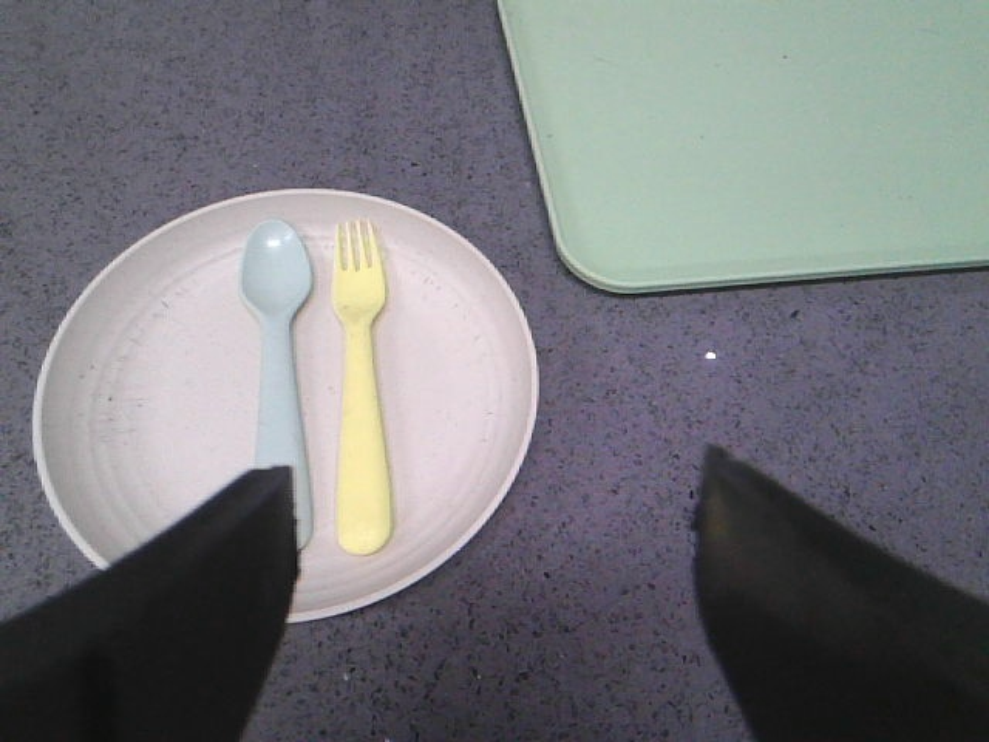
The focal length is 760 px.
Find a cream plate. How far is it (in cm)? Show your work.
Pixel: (146, 398)
Endpoints: (59, 331), (519, 462)
Span in pixels = √((519 − 59)² + (462 − 331)²) = 478 px
Real span ≈ 19.7 cm
Depth = focal length × real span ÷ span in pixels = 760 × 19.7 ÷ 478 = 31.3 cm
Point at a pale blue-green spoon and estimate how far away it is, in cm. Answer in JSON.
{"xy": [275, 274], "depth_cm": 35.6}
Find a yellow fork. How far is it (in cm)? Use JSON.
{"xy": [359, 292], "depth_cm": 36.1}
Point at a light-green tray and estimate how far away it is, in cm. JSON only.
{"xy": [727, 142], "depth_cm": 44.1}
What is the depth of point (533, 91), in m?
0.449
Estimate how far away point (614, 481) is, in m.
0.327
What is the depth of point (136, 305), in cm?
34.3
